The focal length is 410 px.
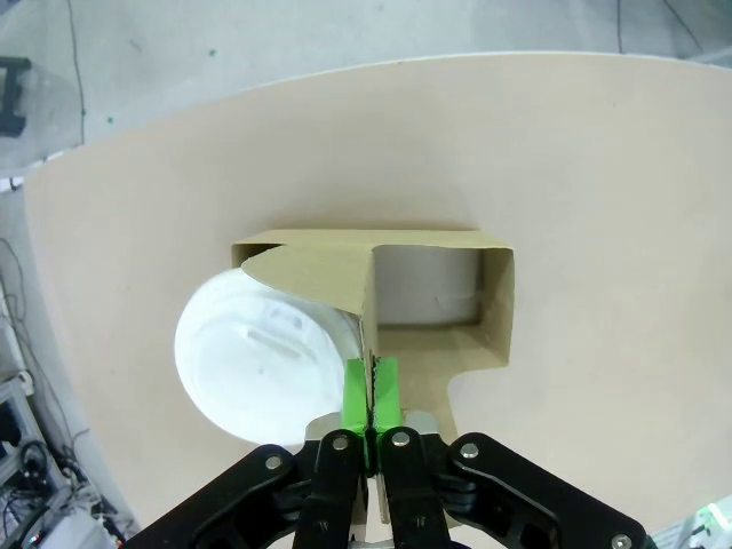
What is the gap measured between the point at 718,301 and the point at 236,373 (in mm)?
479

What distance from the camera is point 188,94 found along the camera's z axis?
1.168 m

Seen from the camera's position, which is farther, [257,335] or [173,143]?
[173,143]

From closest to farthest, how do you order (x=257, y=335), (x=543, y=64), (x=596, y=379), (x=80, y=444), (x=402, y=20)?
1. (x=257, y=335)
2. (x=543, y=64)
3. (x=596, y=379)
4. (x=402, y=20)
5. (x=80, y=444)

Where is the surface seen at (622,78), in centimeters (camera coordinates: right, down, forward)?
(24.1, -19.0, 30.4)

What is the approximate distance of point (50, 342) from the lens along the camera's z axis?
4.451ft

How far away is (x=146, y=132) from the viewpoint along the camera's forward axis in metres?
0.324

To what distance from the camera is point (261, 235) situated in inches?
12.78

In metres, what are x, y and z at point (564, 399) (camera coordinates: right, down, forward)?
(0.194, 0.116, 0.362)

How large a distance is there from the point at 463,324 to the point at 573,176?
16.3 cm

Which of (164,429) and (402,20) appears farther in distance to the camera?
(402,20)

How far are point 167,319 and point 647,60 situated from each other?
1.736ft

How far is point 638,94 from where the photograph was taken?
30.6cm

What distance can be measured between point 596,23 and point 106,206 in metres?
1.493

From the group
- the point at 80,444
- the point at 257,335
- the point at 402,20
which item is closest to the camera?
the point at 257,335

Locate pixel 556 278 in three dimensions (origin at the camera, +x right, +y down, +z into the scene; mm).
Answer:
(169, -2, 341)

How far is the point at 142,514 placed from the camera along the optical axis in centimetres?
40.4

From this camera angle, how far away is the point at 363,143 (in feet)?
1.064

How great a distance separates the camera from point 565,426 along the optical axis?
36.7 cm

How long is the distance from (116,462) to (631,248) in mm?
597

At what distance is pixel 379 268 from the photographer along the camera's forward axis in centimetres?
34.1

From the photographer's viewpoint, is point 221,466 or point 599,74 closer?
point 599,74

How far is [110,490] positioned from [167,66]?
1801 mm
